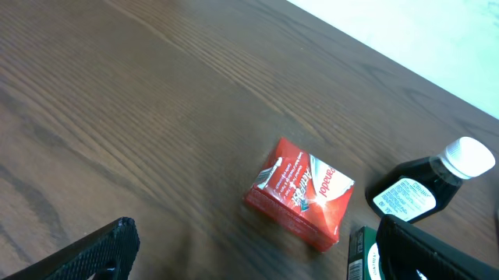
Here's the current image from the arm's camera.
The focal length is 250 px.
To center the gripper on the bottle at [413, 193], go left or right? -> right
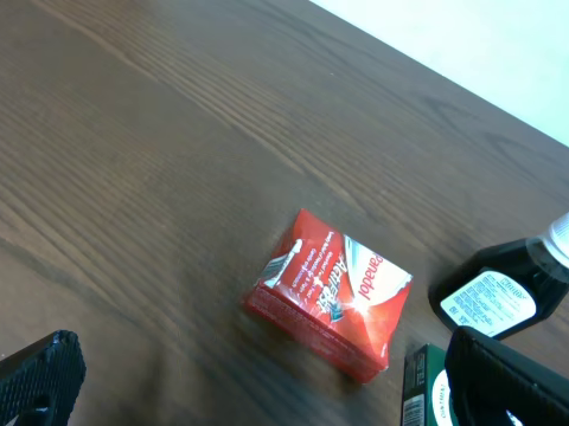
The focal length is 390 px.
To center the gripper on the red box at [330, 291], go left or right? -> right
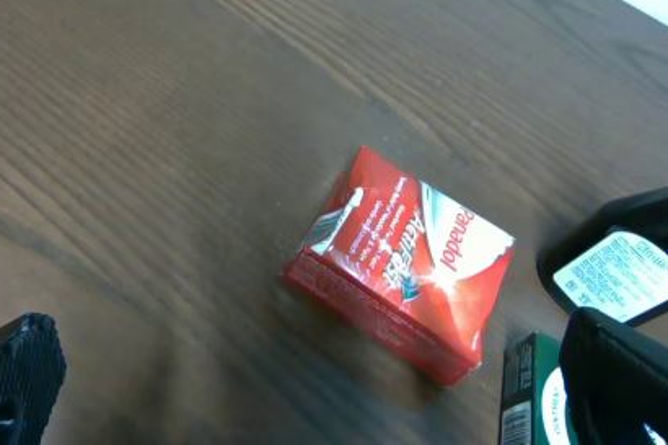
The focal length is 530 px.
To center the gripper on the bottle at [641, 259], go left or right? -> right
